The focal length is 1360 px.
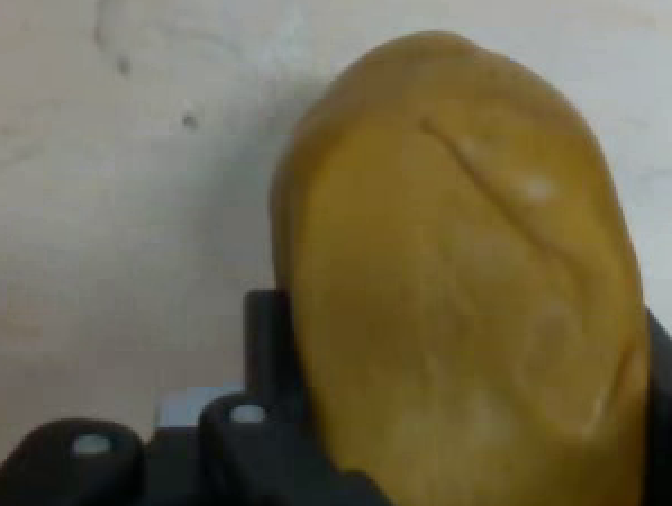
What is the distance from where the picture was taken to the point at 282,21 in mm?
252

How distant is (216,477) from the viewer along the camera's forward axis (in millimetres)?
141

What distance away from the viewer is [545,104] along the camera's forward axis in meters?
0.178

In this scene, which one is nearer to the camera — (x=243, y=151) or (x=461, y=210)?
(x=461, y=210)

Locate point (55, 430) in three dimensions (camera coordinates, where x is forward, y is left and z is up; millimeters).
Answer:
(146, 30, -19)

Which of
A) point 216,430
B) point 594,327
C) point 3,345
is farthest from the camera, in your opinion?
point 3,345

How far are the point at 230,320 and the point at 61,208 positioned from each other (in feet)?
0.122

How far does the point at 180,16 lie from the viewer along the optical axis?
25.2cm

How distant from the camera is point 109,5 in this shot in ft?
0.828

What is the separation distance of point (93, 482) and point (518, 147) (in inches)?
2.70

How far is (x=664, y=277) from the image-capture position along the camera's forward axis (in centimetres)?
24.2

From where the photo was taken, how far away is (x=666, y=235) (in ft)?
0.801

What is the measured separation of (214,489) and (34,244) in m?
0.110

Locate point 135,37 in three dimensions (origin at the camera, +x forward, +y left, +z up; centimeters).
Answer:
(25.1, 3.7, 4.0)

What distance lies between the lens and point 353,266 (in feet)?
0.543

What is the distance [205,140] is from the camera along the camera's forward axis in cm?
24.7

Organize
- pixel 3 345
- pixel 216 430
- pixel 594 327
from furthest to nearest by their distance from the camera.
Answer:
pixel 3 345, pixel 594 327, pixel 216 430

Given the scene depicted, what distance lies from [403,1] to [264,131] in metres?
0.036

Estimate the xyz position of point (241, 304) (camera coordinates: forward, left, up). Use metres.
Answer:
(0.240, 0.017, -0.009)

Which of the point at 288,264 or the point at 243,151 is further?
the point at 243,151

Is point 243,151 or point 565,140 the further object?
point 243,151

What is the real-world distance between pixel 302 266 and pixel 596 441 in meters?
0.040
